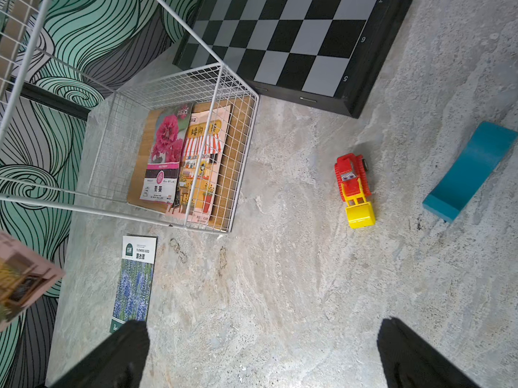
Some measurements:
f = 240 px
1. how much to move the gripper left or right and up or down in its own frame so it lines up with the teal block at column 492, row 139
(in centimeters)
You'd move 18.7 centimeters to the right and 3.8 centimeters up.
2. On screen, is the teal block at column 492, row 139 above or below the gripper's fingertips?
The teal block at column 492, row 139 appears above the gripper's fingertips in the image.
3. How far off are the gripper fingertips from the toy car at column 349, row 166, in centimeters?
About 19.6 centimeters.
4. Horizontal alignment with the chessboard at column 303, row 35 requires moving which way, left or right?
I'd say right.
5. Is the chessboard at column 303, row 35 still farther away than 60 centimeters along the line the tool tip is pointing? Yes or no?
no
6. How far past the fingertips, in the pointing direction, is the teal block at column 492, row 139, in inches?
That'd be 5.1 inches.
